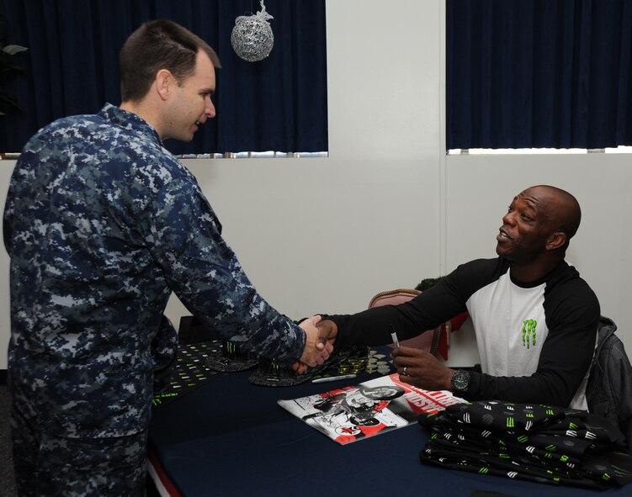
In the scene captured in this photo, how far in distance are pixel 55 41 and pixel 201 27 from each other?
104 centimetres

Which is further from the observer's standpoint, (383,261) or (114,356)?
(383,261)

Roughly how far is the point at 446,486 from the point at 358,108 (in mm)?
2933

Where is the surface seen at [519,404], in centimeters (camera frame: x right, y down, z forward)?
(47, 36, 120)

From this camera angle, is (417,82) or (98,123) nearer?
(98,123)

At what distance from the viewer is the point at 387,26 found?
3533mm

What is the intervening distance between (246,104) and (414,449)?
9.69 feet

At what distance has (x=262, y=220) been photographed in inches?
146

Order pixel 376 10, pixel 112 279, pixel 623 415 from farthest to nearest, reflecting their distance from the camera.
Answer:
pixel 376 10 → pixel 623 415 → pixel 112 279

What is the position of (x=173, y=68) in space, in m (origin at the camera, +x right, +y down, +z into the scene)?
(-0.38, -0.48, 1.39)

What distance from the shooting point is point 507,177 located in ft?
12.1

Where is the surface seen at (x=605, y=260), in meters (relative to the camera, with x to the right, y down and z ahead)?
(2.09, 0.09, 3.73)

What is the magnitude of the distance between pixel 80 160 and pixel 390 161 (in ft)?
8.91

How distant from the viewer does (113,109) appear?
4.24 ft

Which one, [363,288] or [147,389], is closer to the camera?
[147,389]

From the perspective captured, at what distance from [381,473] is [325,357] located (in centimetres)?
60

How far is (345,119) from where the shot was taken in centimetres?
362

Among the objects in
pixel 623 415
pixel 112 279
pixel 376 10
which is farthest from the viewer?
pixel 376 10

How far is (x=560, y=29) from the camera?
366 centimetres

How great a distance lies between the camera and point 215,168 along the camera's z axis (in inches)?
144

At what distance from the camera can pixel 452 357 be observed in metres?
3.70

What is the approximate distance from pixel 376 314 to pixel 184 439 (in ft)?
2.73

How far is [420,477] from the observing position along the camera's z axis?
1.11 metres
